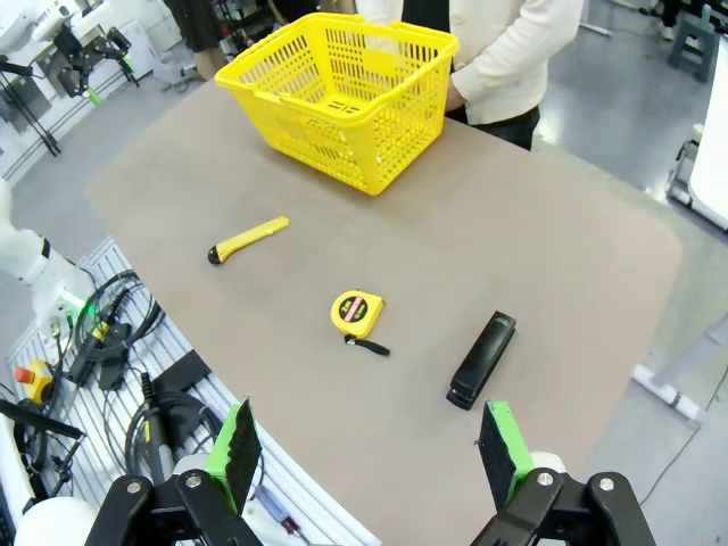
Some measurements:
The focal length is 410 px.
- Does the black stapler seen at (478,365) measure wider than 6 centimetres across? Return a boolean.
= False
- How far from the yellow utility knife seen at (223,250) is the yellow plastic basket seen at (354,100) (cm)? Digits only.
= 40.6
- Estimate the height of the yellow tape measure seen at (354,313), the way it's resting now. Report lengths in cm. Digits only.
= 2.2
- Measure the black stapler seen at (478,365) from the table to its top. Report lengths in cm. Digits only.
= 4.4
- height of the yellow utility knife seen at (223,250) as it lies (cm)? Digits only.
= 1.7
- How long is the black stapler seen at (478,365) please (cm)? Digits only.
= 11.9
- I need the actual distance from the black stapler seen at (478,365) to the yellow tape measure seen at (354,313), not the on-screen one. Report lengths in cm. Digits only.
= 17.3
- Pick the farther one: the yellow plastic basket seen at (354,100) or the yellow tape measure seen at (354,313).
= yellow plastic basket
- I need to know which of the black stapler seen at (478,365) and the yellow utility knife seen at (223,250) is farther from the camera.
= yellow utility knife
